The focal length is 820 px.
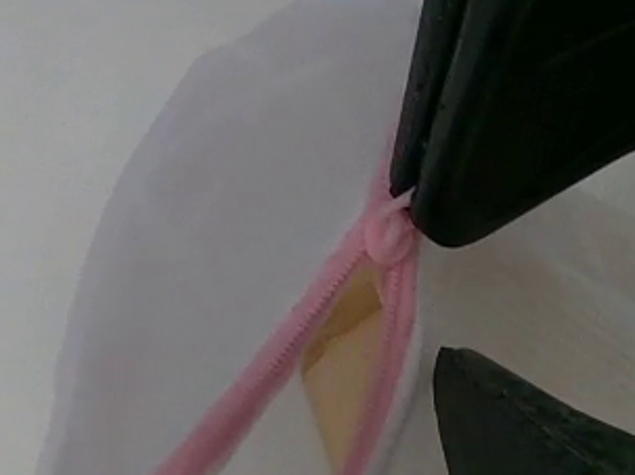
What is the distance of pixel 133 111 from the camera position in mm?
367

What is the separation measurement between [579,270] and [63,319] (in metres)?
0.209

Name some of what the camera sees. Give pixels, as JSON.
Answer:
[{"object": "bra", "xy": [338, 365]}]

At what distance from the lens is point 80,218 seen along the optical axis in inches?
14.09

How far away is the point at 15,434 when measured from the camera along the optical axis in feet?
1.108

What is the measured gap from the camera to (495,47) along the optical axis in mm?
103

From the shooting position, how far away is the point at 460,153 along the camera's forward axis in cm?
11.5

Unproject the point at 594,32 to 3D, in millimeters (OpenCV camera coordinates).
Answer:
(33, -25, 103)

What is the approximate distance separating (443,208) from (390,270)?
1.7 centimetres

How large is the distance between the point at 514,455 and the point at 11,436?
283mm

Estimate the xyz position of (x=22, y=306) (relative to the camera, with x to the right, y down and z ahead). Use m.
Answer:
(-0.131, 0.031, 0.352)

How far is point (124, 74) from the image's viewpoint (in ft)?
1.221

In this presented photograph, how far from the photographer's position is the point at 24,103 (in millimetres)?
377

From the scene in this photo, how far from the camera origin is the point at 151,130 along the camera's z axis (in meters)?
0.349

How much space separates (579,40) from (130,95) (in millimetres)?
293
